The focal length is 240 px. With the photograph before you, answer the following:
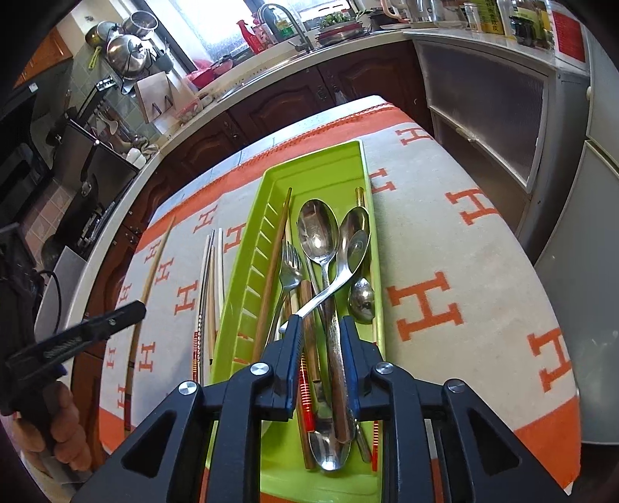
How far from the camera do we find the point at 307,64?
60.4 cm

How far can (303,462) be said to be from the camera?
0.125m

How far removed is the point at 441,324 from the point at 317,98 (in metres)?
0.880

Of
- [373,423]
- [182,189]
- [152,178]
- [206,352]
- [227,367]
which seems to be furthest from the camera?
[152,178]

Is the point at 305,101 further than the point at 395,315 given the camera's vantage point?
Yes

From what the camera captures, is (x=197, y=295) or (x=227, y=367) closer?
(x=227, y=367)

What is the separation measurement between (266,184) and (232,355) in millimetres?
186

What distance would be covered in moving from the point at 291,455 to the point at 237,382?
11.6cm

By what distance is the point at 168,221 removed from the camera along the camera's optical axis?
458mm

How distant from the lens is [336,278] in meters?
0.179

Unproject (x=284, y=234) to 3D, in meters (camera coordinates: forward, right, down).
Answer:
(0.250, -0.038, -0.034)

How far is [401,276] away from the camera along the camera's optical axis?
0.586 ft

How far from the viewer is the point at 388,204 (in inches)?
8.76

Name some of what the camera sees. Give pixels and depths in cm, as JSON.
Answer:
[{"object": "held chopstick", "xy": [148, 286], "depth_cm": 34.6}, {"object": "cloth", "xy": [484, 271], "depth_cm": 15.0}, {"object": "small spoon", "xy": [361, 301], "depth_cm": 16.9}, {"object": "dark chopstick", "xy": [277, 255], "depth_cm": 23.4}, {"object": "loose chopsticks", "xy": [210, 295], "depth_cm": 25.5}]

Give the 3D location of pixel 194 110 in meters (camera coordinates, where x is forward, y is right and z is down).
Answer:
(0.897, -0.646, -0.800)

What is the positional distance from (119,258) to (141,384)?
0.497 metres

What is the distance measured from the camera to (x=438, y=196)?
0.203 m

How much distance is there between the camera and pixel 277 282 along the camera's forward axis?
0.222m
